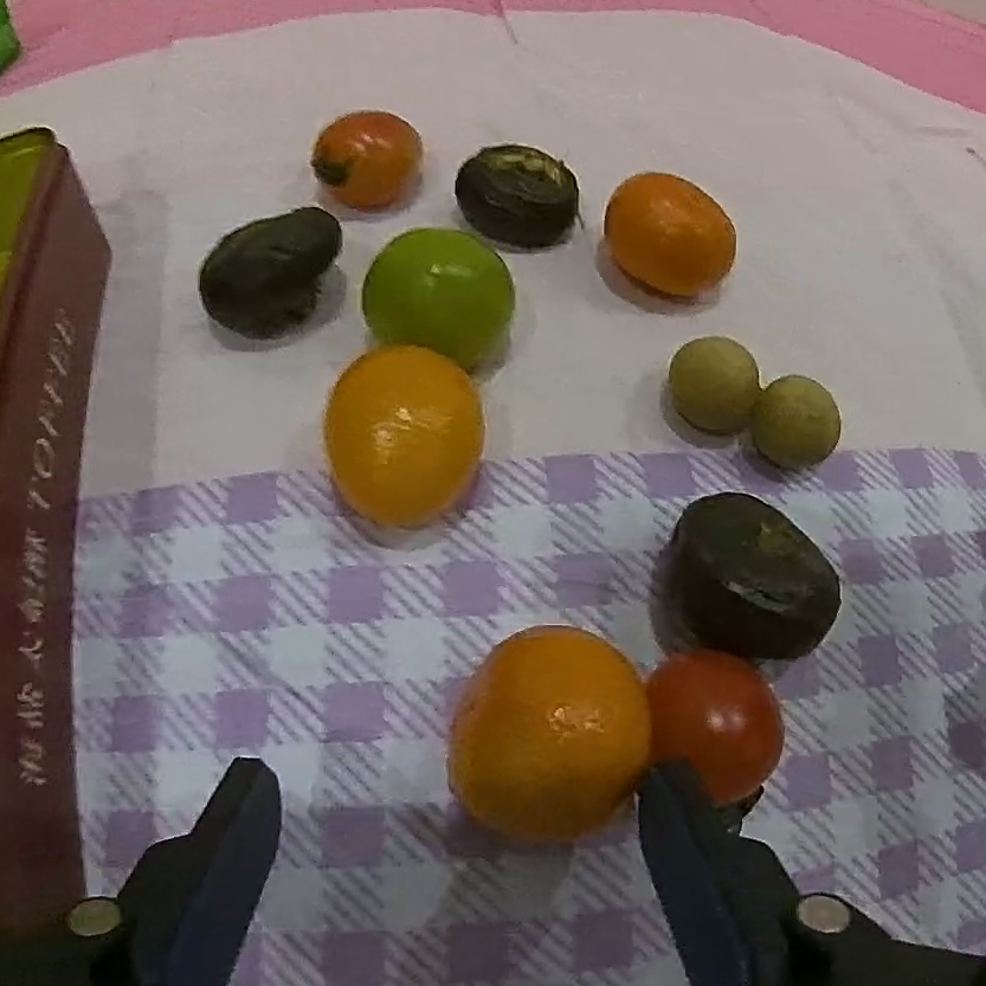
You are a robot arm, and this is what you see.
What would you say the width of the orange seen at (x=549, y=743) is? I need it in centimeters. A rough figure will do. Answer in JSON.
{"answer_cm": 4}
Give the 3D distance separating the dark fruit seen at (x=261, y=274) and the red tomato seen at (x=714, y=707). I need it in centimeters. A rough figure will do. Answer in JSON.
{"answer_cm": 15}
